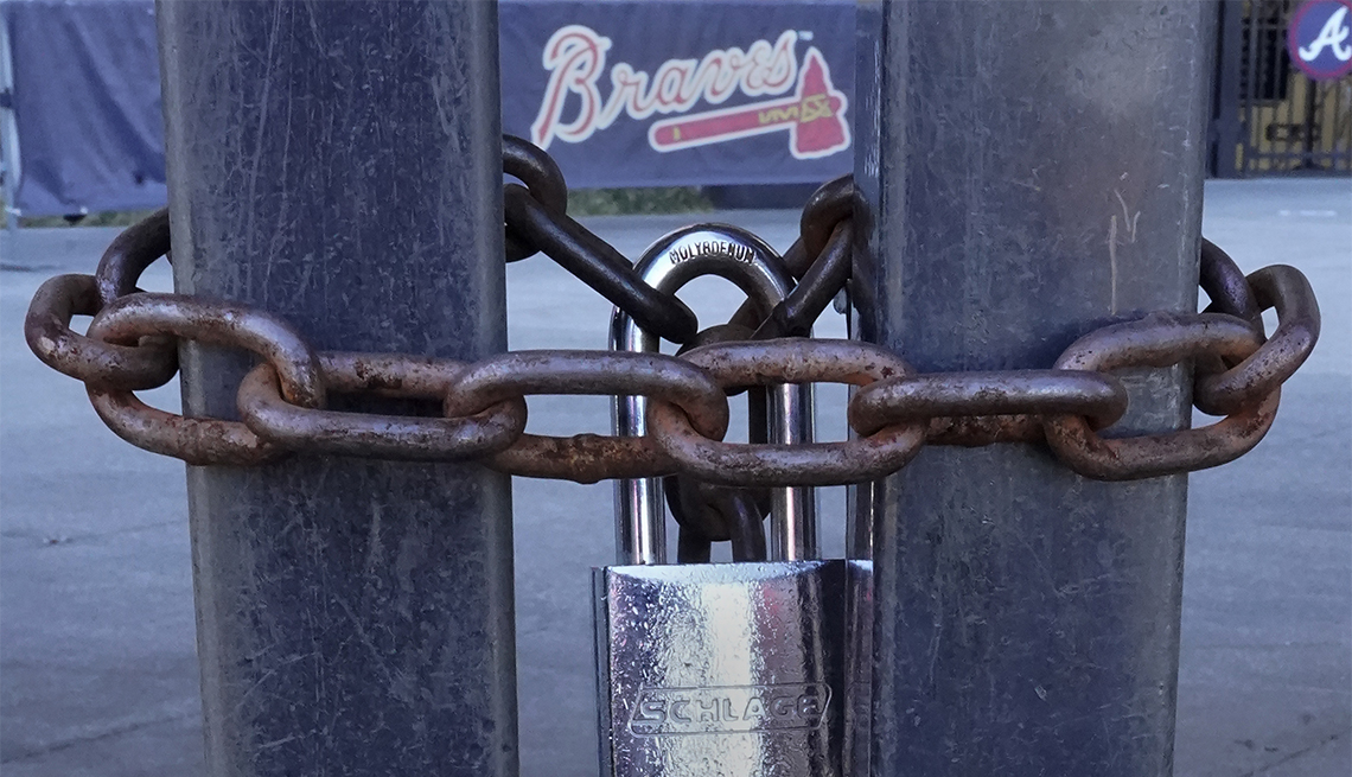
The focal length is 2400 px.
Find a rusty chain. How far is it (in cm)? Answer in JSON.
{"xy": [668, 384], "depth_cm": 39.6}
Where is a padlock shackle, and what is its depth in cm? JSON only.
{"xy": [783, 400], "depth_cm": 52.0}
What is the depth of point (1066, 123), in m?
0.400
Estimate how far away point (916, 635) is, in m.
0.412
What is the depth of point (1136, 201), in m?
0.404
